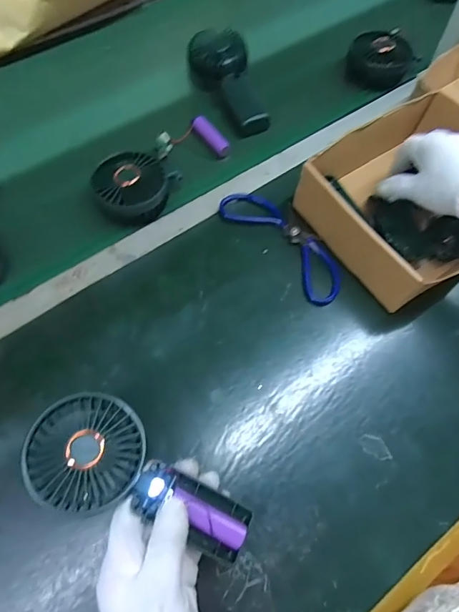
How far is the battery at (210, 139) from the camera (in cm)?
55.0
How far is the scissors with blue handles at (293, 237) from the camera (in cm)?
47.1
